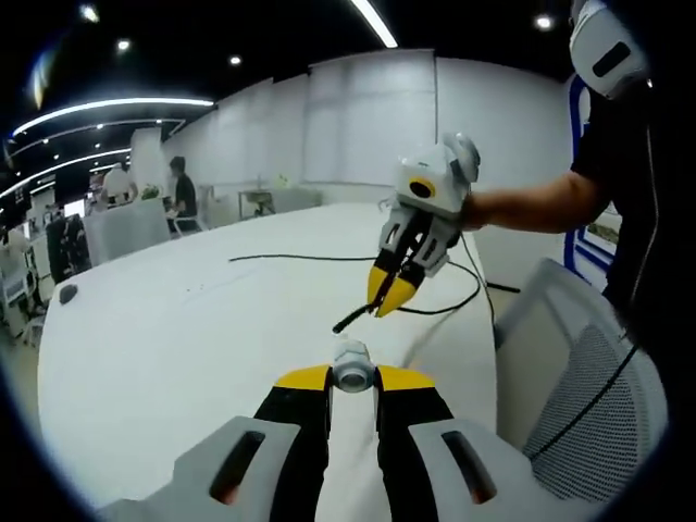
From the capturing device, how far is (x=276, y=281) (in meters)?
0.53

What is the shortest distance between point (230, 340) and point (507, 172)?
101.24 inches

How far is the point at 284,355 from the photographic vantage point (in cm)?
30.4

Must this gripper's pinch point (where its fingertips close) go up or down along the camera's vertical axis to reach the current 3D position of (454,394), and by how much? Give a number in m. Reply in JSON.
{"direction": "down", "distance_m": 0.107}

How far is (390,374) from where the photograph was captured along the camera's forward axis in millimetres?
98

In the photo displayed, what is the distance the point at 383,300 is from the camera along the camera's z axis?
238mm

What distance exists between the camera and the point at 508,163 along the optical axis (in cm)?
179.3

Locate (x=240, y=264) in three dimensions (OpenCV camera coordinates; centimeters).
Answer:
(-32.2, 0.1, 61.3)

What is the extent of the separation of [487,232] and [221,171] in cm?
423.3

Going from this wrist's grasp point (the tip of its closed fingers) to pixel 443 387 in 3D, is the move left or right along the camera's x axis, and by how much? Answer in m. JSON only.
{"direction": "right", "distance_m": 0.115}

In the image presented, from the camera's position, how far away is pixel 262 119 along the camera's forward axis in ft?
9.19

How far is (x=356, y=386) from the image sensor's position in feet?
0.36

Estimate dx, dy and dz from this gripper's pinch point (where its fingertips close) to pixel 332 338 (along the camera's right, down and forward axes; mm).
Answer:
(-35, 58, 232)

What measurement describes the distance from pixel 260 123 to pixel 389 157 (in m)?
2.12

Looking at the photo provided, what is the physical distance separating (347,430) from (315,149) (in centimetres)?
299.4

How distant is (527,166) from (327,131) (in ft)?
7.74

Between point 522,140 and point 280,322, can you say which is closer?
point 280,322

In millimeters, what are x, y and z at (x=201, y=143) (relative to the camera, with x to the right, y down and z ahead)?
(-3049, -2464, 3458)

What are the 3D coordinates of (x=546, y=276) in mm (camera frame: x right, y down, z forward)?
(333, 21, 290)

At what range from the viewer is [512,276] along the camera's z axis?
84.75 inches

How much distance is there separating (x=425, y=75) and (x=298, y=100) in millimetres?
1702

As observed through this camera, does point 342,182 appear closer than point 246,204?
Yes

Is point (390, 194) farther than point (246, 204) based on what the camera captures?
No

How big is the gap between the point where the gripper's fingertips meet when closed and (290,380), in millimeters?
41

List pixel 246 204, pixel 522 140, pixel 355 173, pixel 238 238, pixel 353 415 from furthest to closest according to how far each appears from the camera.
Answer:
pixel 246 204, pixel 355 173, pixel 522 140, pixel 238 238, pixel 353 415

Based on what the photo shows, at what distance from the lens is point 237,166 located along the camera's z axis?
127.92 inches

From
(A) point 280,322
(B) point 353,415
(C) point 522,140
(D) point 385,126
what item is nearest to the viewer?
(B) point 353,415
